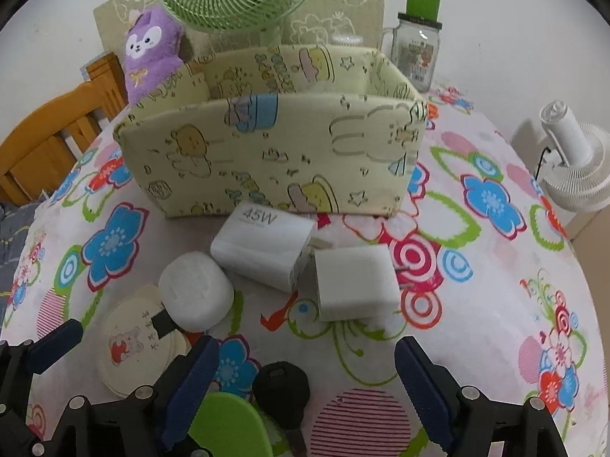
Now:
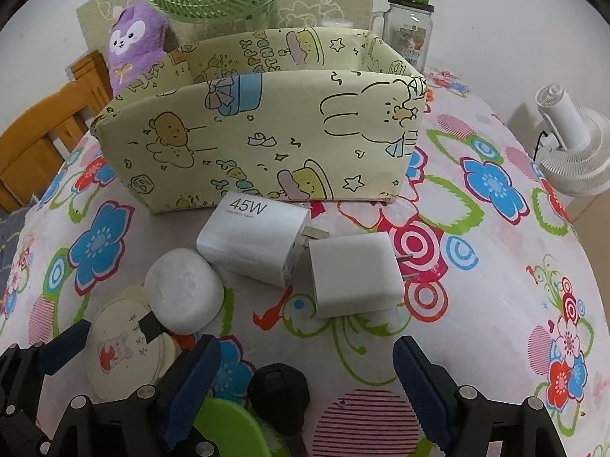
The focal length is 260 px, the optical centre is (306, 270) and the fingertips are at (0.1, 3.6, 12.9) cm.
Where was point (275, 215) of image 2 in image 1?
[284, 225]
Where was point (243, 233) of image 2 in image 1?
[254, 241]
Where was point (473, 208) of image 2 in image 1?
[470, 224]
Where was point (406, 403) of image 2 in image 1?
[399, 403]
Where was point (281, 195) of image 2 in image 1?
[290, 207]
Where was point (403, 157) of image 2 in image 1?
[404, 175]
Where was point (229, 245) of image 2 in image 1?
[241, 252]
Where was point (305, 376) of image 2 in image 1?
[307, 374]
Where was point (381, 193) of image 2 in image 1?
[383, 208]
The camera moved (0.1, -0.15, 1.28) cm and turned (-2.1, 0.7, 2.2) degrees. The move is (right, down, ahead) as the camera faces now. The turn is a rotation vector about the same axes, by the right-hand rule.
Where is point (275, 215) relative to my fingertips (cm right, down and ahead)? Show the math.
Match in image 1: (284, 225)
Lens distortion: small
Corrected for the turn = (284, 225) rotated by (2.1, -0.7, -2.2) degrees = (279, 216)
Parallax in x = 279 - 275 = 4 px, too small to triangulate
Depth ≈ 14.4 cm
Right of the camera = (x - centre x) · depth / focal length = (275 - 306) · 14.4 / 260 = -1.7 cm
Down from the camera = (y - centre y) · depth / focal length = (215 - 270) · 14.4 / 260 = -3.0 cm
From the fingertips = (right, down, depth) - fingertips = (-1.7, -3.0, 14.4) - (0.1, 3.6, 12.9) = (-1.8, -6.6, 1.5) cm
Between the fingers? no
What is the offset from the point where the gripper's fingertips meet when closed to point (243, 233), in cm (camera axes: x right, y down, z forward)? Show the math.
Match in image 1: (254, 241)
Lens distortion: small
Corrected for the turn = (254, 241) rotated by (2.1, -0.7, -2.2) degrees = (249, 233)
Parallax in x = 249 - 243 = 6 px, too small to triangulate
Depth ≈ 14.0 cm
Right of the camera = (x - centre x) · depth / focal length = (243 - 306) · 14.0 / 260 = -3.4 cm
Down from the camera = (y - centre y) · depth / focal length = (233 - 270) · 14.0 / 260 = -2.0 cm
From the fingertips = (right, down, depth) - fingertips = (-3.4, -2.0, 14.0) - (0.1, 3.6, 12.9) = (-3.5, -5.6, 1.1) cm
Between the fingers? no
